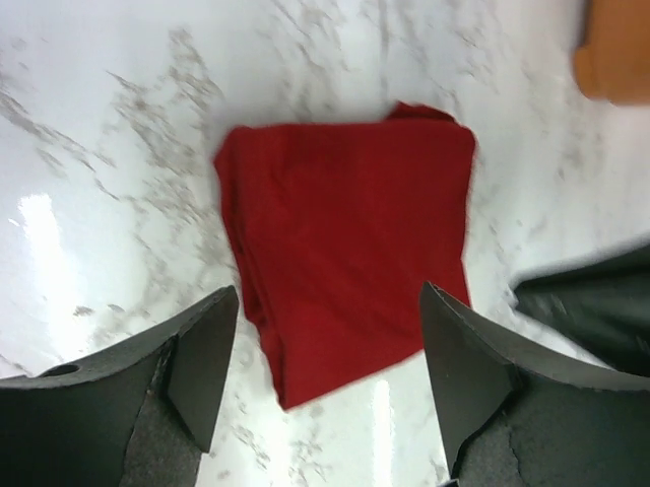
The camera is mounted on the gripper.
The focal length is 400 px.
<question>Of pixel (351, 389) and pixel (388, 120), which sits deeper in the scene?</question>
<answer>Pixel (351, 389).</answer>
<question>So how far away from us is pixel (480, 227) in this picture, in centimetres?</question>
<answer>Approx. 40.6 cm.</answer>
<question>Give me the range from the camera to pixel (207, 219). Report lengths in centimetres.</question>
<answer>Approx. 28.1 cm.</answer>
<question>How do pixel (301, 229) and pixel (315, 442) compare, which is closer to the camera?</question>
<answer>Pixel (301, 229).</answer>
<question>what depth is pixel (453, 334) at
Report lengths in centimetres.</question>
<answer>Approx. 10.3 cm.</answer>
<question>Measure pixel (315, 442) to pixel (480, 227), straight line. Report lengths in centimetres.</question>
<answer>Approx. 26.6 cm.</answer>
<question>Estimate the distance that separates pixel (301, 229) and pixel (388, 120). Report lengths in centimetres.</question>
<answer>Approx. 10.5 cm.</answer>
